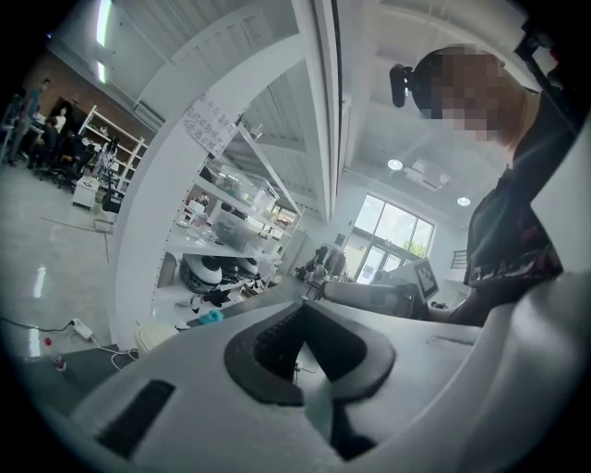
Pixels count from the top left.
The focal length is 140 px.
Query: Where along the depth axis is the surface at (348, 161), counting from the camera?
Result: 5.12m.
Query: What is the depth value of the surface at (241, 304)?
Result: 1.71m.
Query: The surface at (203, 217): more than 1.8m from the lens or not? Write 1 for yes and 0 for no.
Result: 0
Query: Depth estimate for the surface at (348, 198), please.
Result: 5.62m.
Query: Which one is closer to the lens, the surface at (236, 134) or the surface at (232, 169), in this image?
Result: The surface at (236, 134).
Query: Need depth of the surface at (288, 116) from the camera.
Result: 1.75m.
